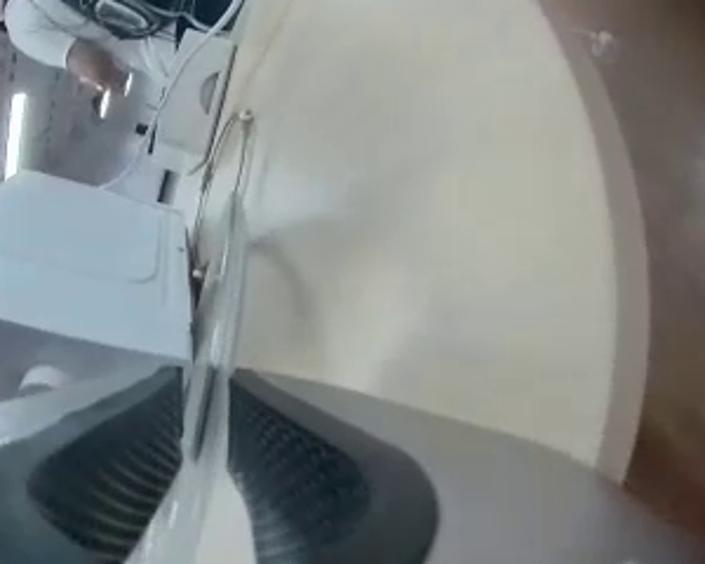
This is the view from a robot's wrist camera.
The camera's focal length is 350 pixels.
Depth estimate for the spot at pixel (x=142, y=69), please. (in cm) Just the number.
73.0
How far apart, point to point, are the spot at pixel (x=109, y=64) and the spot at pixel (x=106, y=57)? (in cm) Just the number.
2.1
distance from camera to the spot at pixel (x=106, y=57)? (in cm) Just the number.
64.3
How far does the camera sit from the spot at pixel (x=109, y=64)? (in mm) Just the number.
660
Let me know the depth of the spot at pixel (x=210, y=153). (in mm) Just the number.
378
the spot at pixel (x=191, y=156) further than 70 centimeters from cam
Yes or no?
No.
